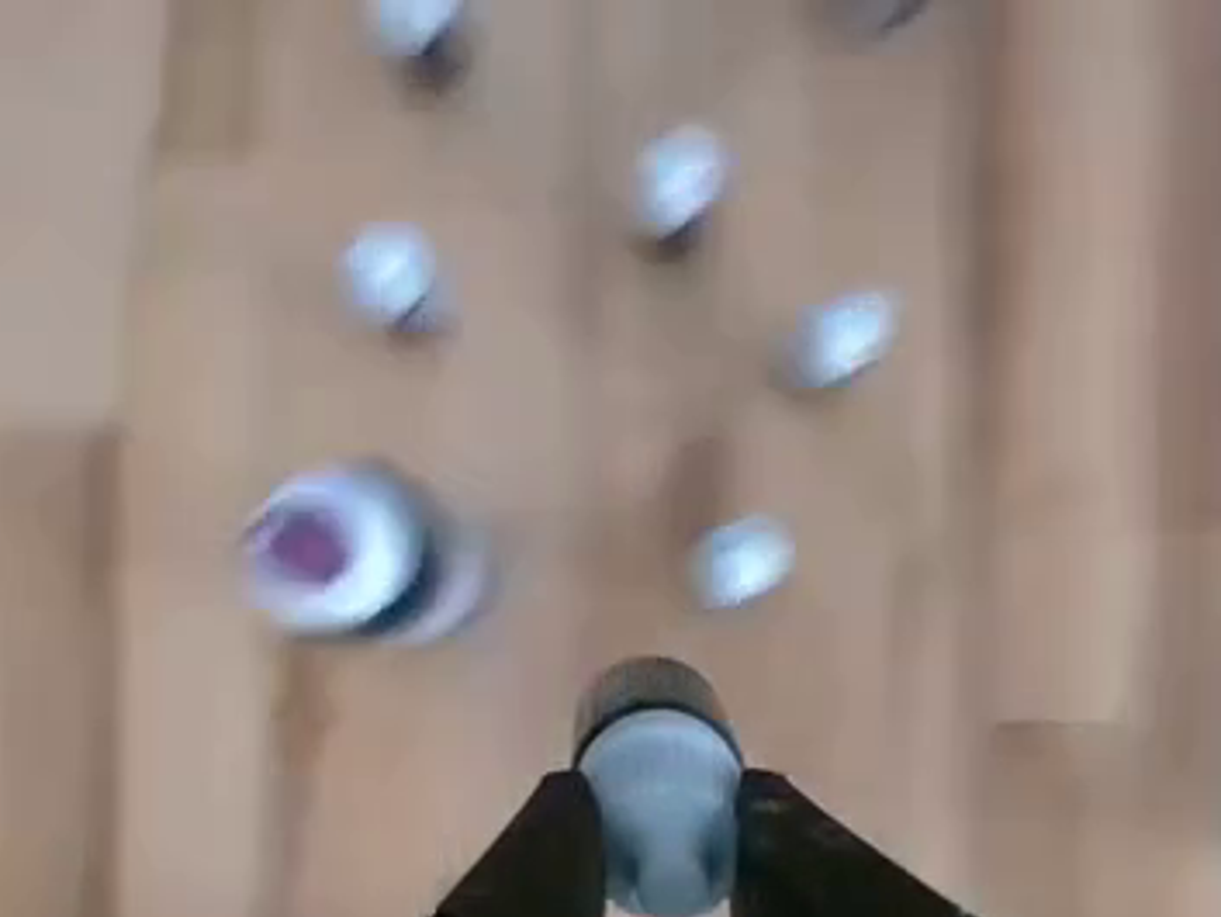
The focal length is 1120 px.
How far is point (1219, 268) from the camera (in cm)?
27.7
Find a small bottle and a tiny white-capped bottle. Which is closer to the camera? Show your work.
Small bottle: at (364, 565), depth: about 19.9 cm
Tiny white-capped bottle: at (679, 160), depth: about 25.2 cm
Depths: 19.9 < 25.2
Closer: small bottle
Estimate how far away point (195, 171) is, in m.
0.30
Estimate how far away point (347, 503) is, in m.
0.20
